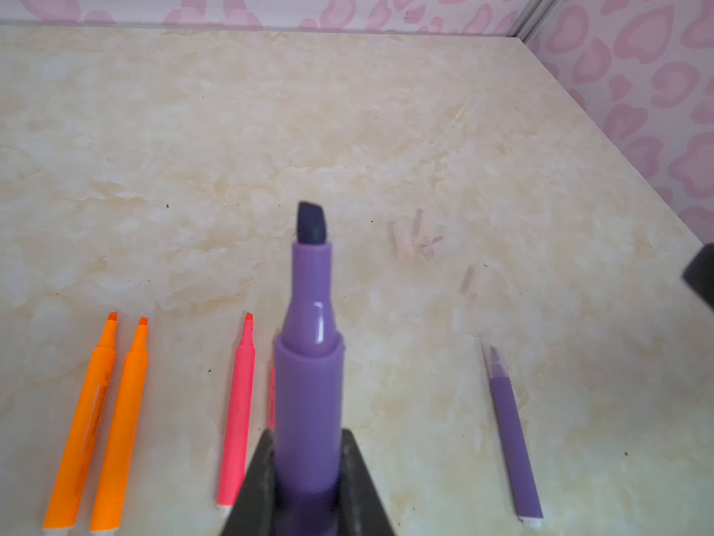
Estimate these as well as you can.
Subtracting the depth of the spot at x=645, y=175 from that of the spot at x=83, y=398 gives -45.0 cm.
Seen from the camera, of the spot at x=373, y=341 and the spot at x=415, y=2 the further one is the spot at x=415, y=2.
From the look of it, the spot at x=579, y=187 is 52.0 cm from the camera.
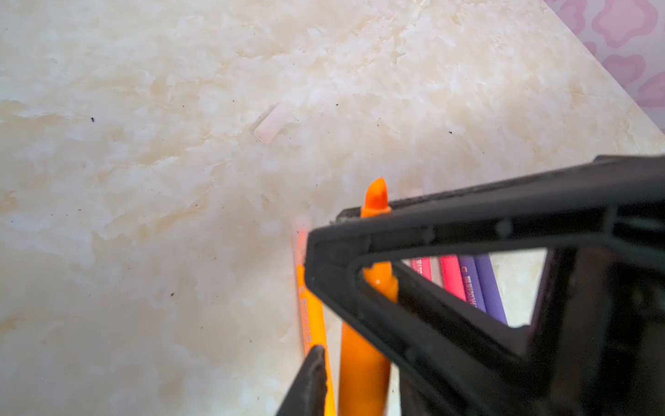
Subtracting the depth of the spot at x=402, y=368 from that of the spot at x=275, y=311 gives 15.5 cm.
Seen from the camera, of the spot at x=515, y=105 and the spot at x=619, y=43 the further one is the spot at x=619, y=43.
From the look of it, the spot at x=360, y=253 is 8.1 cm from the camera.
